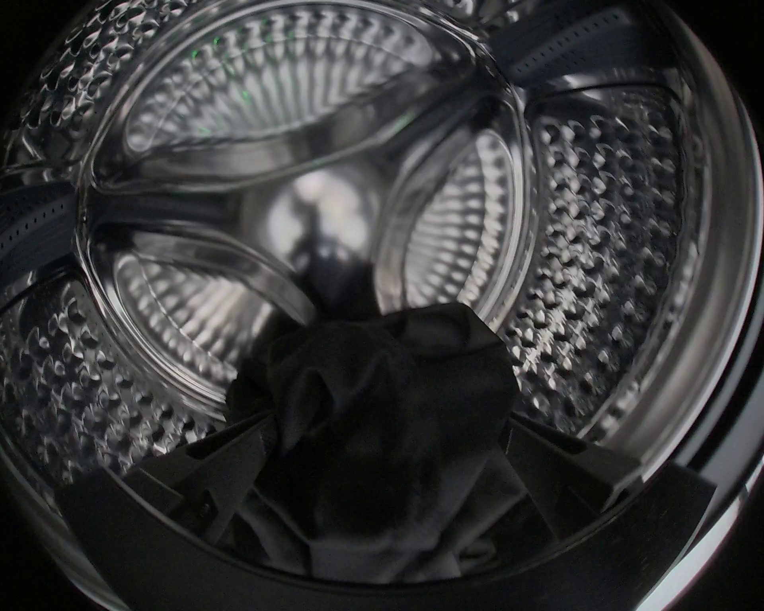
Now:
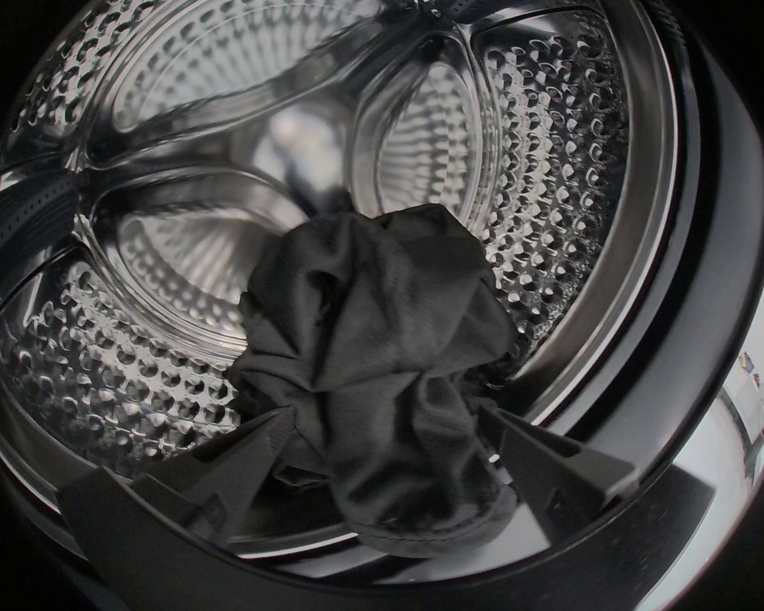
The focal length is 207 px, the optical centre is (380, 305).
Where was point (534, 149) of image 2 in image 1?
[578, 240]
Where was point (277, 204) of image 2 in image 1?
[288, 280]
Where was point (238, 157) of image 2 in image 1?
[250, 217]
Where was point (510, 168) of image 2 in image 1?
[549, 257]
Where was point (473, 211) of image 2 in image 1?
[502, 296]
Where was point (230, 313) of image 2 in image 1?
[225, 372]
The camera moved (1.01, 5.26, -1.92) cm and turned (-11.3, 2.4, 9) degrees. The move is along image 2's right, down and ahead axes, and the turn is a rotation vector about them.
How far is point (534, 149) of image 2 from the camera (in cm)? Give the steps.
Same point in image 1: (578, 240)
Lens distortion: too large to triangulate
Depth: about 17.5 cm
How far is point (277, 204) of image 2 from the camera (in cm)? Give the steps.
Same point in image 1: (288, 280)
Lens distortion: too large to triangulate
Depth: about 15.7 cm
